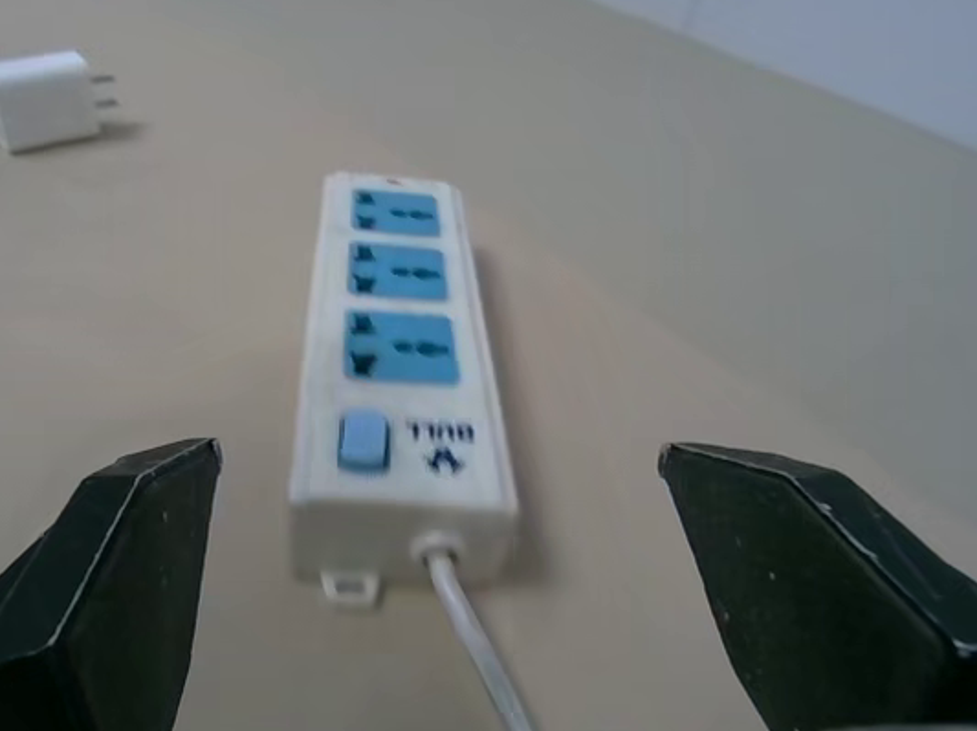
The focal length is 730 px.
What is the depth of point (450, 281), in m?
0.23
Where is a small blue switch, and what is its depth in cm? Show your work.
Location: (362, 438)
Edge pixels: (338, 441), (389, 441)
Apparent size = 389 - 338 = 51 px
Physical size ≈ 1.2 cm
Depth = focal length * physical size / apparent size = 730 * 1.2 / 51 = 17.2 cm
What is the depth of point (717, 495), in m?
0.09
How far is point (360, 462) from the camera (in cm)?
17.0
